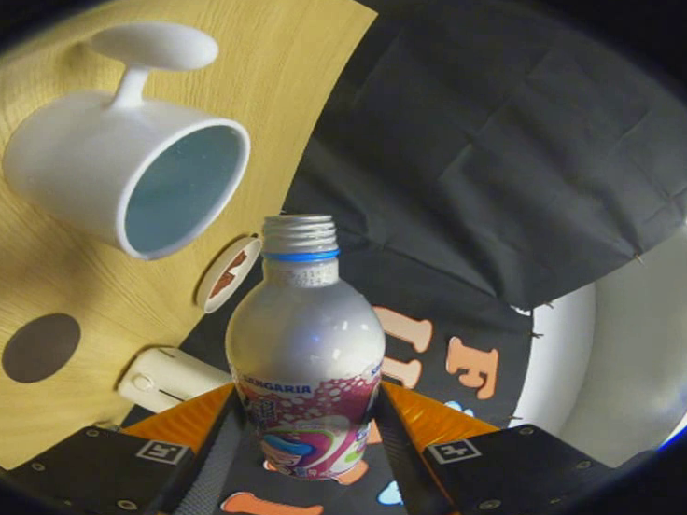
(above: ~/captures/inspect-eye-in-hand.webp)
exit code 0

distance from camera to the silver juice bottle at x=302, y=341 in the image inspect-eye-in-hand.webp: 4 inches
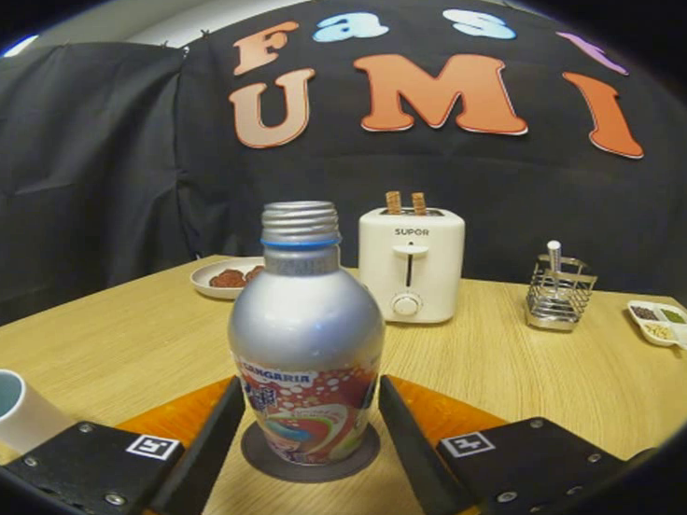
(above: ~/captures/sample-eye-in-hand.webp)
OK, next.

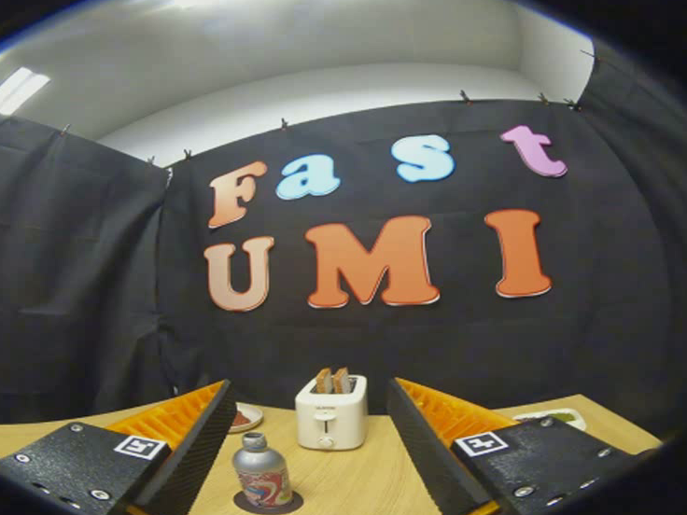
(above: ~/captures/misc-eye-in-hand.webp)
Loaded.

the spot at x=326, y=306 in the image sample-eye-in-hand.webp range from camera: 4 inches
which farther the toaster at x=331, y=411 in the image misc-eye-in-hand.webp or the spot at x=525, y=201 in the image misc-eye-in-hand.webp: the spot at x=525, y=201 in the image misc-eye-in-hand.webp
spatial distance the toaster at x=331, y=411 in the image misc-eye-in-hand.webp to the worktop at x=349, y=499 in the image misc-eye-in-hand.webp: 8 inches
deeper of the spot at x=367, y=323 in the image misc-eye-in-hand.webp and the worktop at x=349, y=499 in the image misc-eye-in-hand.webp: the spot at x=367, y=323 in the image misc-eye-in-hand.webp
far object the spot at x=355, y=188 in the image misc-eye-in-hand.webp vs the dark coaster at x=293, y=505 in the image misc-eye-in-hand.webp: the spot at x=355, y=188 in the image misc-eye-in-hand.webp
